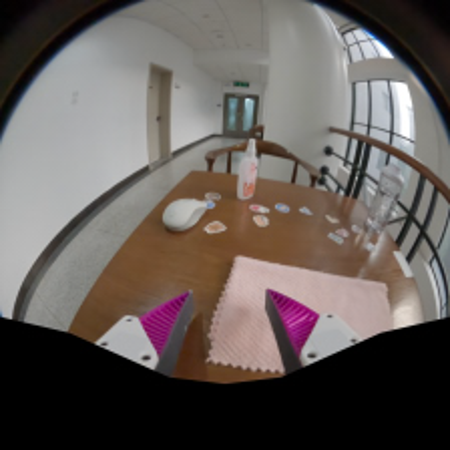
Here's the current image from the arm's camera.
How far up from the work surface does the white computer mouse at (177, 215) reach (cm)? 3.8 cm
